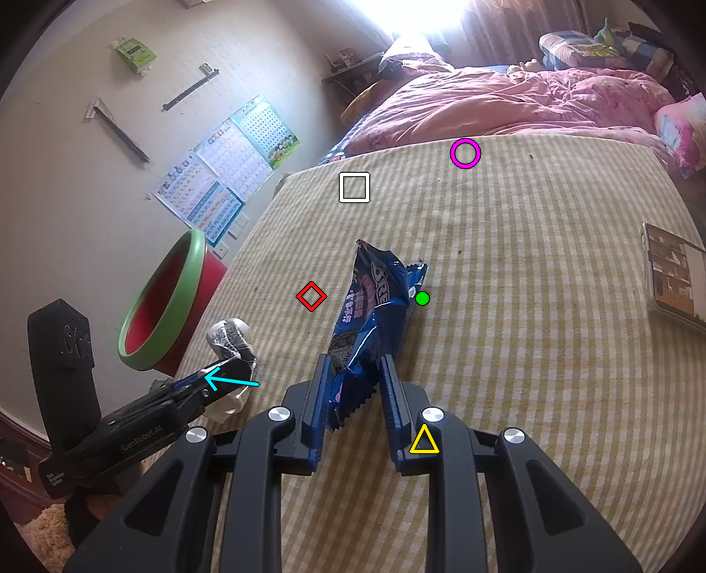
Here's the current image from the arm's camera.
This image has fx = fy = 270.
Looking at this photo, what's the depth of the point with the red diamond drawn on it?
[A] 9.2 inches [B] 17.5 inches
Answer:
A
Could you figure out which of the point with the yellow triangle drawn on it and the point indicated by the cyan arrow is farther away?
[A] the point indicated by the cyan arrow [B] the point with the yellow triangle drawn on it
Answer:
A
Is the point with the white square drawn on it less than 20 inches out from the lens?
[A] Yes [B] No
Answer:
A
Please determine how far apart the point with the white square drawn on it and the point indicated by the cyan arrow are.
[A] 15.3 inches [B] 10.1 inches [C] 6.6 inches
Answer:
B
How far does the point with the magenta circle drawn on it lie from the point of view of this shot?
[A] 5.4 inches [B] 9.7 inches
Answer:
B
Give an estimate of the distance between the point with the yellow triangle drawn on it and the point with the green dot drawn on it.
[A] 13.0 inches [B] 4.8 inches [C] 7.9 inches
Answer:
B
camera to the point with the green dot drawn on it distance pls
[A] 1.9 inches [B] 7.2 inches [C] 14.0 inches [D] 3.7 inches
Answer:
B
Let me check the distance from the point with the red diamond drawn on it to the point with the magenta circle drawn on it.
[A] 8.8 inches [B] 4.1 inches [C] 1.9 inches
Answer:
A
